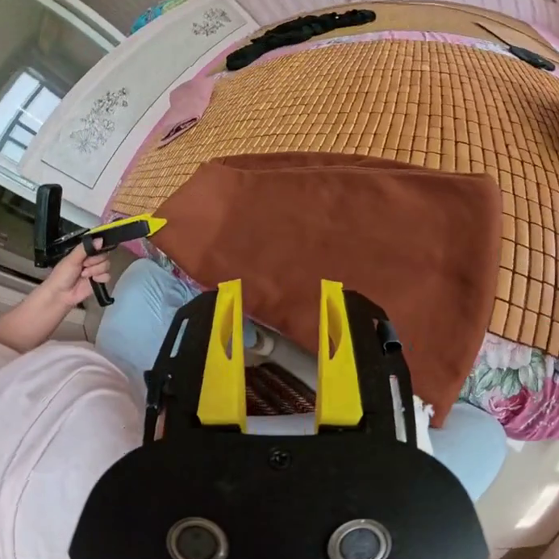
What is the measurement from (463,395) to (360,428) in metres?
0.199

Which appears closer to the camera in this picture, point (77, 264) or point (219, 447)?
point (219, 447)

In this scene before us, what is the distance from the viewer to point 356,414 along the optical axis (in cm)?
5.8

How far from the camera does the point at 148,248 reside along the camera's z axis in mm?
471

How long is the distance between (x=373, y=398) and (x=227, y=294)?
73mm

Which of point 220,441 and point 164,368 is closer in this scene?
point 220,441

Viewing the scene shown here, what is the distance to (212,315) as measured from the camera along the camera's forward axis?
9.1 cm

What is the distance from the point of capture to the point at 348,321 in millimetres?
88

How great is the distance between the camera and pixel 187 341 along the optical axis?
0.262 ft

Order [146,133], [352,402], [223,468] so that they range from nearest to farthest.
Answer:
[223,468] → [352,402] → [146,133]

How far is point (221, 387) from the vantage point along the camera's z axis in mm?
66

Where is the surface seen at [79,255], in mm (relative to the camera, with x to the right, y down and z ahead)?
(-274, -33, 238)

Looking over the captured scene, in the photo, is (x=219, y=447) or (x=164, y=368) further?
(x=164, y=368)

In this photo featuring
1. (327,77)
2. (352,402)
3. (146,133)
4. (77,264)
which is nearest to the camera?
(352,402)

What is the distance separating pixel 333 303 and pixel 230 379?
54 mm

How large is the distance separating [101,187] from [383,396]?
3.616 feet

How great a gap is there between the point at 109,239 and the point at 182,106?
2.013 ft

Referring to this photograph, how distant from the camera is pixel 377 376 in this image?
0.223ft

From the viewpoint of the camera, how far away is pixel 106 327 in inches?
12.45

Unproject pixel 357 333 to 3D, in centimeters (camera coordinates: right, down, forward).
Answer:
(3.0, 2.1, 8.3)

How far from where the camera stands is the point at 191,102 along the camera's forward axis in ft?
1.875

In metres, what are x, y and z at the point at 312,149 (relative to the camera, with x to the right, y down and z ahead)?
(0.050, -0.194, 0.306)
